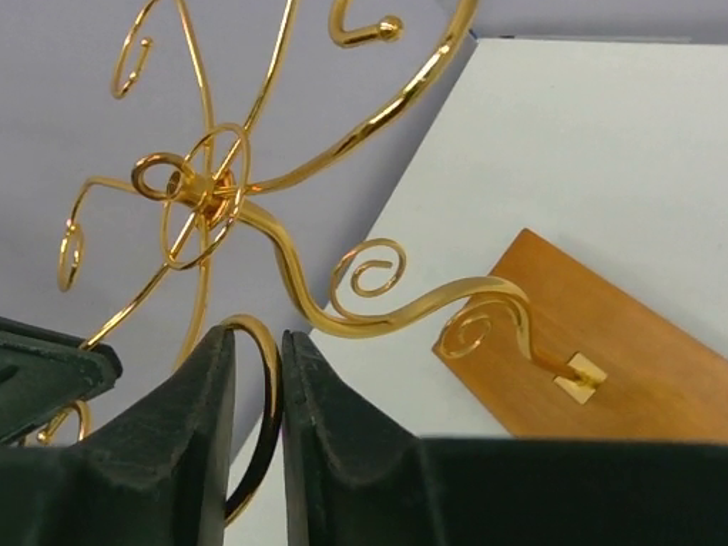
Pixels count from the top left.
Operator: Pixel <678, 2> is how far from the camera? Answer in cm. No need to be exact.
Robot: 49 centimetres
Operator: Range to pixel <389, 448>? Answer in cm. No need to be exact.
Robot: 8 centimetres
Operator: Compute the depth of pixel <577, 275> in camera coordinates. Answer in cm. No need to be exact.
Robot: 46 centimetres
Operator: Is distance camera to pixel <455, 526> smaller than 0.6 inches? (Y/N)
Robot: N
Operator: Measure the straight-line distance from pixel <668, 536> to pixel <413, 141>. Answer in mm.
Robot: 650 millimetres
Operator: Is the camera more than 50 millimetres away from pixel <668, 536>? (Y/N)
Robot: N
